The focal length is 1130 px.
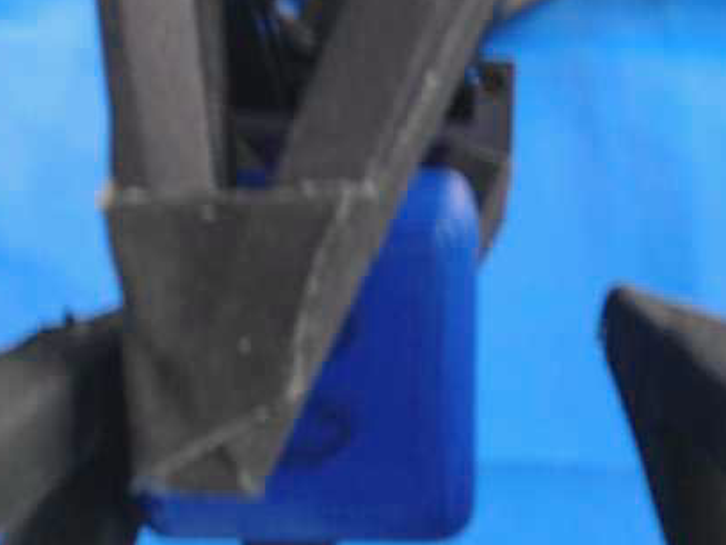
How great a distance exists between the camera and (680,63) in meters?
0.62

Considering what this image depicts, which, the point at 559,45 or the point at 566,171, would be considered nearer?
the point at 566,171

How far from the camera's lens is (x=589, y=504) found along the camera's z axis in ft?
1.50

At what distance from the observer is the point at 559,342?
0.51m

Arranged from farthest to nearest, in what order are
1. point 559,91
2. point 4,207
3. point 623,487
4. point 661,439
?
1. point 559,91
2. point 4,207
3. point 623,487
4. point 661,439

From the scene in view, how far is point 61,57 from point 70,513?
1.693 feet

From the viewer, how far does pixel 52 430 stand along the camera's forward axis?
0.11m

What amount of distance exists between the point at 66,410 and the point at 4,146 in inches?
19.22

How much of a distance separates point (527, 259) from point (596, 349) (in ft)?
0.19

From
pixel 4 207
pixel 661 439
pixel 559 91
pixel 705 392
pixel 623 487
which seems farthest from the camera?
pixel 559 91

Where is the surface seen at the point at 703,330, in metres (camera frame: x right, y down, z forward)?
(0.041, 0.007, 0.134)

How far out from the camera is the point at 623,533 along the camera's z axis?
1.470 feet

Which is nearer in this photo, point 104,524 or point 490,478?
point 104,524

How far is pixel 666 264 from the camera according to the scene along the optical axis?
1.754ft

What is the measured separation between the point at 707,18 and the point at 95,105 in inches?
13.52

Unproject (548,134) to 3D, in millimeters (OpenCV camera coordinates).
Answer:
(96, -72, 586)

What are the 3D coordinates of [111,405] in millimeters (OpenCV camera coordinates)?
(-29, 15, 129)

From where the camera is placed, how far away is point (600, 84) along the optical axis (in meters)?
0.61

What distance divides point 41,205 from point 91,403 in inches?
17.63

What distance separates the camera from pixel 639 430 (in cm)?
15.0

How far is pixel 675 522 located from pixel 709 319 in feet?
0.08

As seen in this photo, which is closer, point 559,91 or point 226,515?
point 226,515

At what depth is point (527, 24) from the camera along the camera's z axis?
25.07 inches
